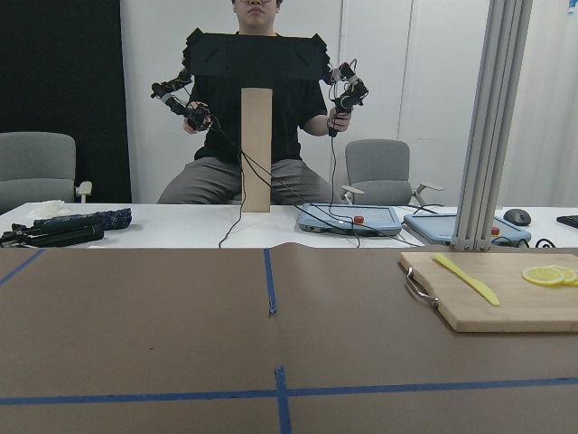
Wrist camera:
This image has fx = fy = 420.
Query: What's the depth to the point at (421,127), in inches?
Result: The camera is 106.2 in from the point at (421,127).
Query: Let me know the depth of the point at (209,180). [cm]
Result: Somewhere near 158.5 cm.
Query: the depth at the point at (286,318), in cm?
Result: 55.6 cm.
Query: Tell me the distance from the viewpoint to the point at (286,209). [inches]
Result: Maybe 56.5 in.
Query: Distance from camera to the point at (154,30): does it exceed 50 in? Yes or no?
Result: yes
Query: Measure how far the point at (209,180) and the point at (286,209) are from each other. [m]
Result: Somewhere around 0.346 m.
